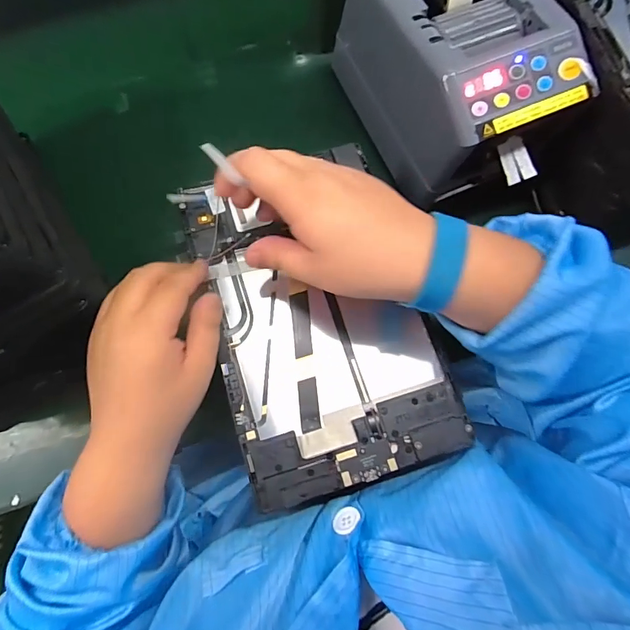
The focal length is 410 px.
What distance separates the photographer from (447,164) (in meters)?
0.306

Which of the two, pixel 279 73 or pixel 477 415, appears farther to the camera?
pixel 477 415

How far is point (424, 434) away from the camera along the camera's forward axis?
0.269 metres

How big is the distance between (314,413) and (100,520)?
0.146 metres

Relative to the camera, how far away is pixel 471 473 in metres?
0.247

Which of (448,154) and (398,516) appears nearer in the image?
(398,516)

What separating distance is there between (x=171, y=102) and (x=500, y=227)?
36.1 centimetres

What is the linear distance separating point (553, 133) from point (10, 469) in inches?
21.08

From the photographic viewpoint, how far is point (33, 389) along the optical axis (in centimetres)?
34.0

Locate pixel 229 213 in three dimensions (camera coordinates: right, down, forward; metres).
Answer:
(-0.065, -0.077, 0.308)

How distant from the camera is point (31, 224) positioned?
0.237 metres

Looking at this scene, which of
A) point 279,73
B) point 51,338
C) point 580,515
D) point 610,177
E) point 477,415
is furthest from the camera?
point 477,415

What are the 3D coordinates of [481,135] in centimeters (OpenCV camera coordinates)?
(11.2, -12.0, 27.7)

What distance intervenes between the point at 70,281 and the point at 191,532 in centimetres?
29.2

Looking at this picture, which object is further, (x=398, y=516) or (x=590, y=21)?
(x=590, y=21)

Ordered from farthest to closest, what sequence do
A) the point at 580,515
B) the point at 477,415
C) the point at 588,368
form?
the point at 477,415
the point at 588,368
the point at 580,515

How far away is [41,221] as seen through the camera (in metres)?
0.258

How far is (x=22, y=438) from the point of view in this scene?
1.153ft

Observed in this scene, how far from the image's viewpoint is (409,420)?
10.64 inches

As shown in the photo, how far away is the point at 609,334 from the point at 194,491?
462mm

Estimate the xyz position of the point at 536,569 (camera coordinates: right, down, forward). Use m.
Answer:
(0.106, 0.122, 0.198)

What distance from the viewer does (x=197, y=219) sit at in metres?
0.304

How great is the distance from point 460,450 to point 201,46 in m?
0.485
